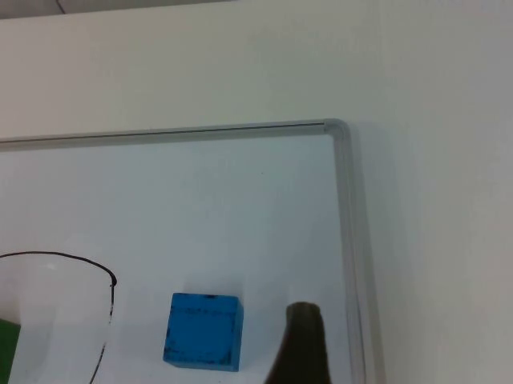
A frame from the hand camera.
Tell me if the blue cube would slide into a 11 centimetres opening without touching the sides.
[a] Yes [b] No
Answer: a
